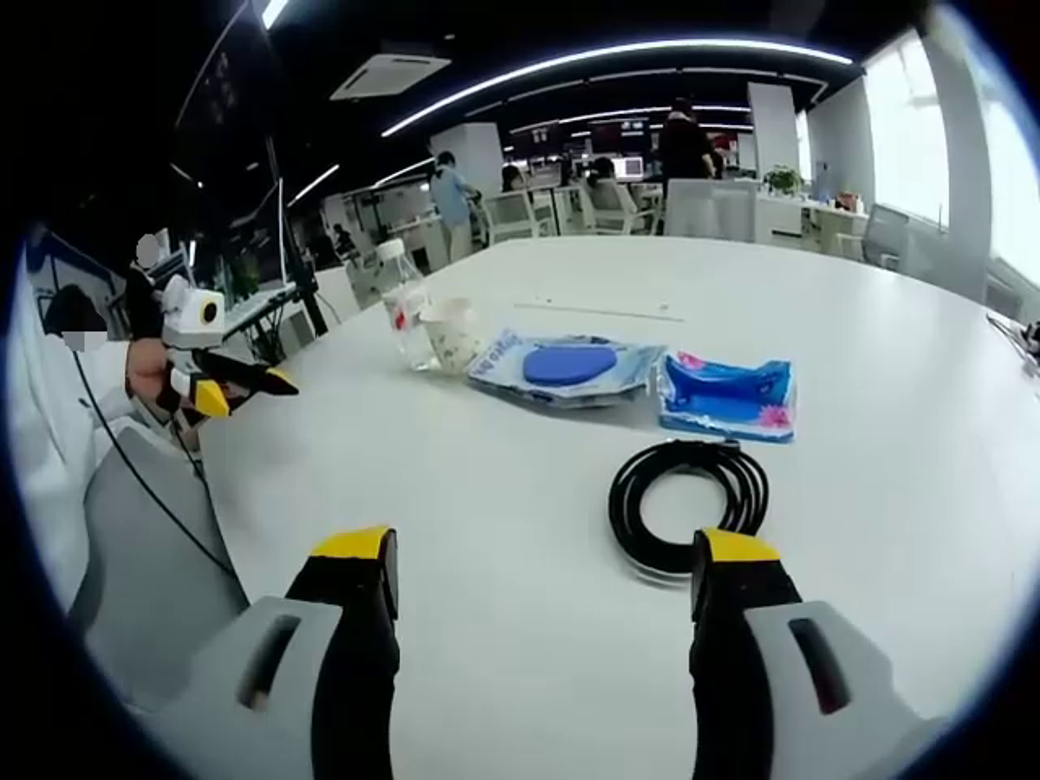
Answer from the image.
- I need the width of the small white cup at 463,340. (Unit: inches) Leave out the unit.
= 2.3
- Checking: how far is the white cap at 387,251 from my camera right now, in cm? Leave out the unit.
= 37.2
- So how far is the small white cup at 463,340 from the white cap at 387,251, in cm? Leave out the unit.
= 15.0
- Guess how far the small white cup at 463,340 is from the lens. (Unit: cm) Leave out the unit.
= 39.4
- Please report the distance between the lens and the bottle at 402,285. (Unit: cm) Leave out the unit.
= 38.8
